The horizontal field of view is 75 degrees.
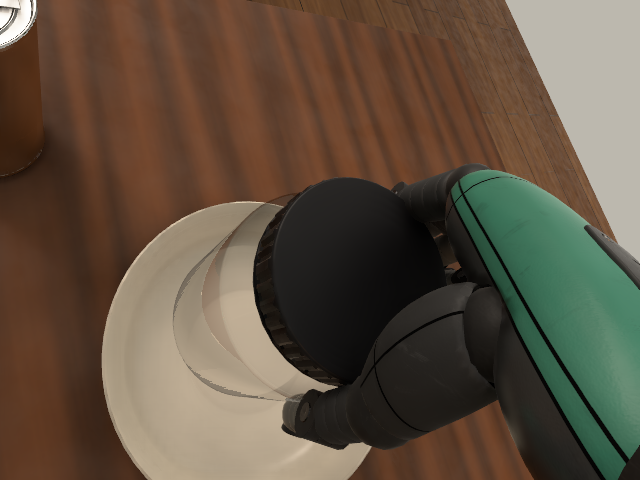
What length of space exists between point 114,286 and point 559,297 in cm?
30.5

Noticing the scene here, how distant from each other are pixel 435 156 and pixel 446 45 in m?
0.236

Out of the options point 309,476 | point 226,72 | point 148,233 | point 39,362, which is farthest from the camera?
point 226,72

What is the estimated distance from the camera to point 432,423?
10.5 centimetres

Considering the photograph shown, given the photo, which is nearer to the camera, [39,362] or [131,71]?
[39,362]

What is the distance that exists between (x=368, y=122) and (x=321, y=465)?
37.9 centimetres

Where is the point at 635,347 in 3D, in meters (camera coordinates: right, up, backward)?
(0.052, -0.018, -0.069)

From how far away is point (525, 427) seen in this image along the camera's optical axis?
75 millimetres

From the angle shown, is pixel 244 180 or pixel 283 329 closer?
pixel 283 329

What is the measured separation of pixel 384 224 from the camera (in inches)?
6.26

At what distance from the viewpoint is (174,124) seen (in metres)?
0.379

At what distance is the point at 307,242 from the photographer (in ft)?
0.459

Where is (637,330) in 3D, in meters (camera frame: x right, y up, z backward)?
(0.054, -0.016, -0.071)

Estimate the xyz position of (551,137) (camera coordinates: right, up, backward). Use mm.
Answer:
(1395, 618, -2510)

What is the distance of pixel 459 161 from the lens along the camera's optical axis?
1.924ft

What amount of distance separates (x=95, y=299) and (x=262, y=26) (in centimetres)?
35.0

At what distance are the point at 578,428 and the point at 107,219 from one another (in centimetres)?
33.2

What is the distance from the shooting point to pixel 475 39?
242.4cm

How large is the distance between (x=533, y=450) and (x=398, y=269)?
0.087 m

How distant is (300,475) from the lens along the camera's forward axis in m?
0.302

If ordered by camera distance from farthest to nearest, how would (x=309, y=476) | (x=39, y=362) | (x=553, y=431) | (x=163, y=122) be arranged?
(x=163, y=122) > (x=309, y=476) > (x=39, y=362) > (x=553, y=431)

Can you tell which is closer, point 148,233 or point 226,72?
point 148,233

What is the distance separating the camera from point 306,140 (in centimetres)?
45.4
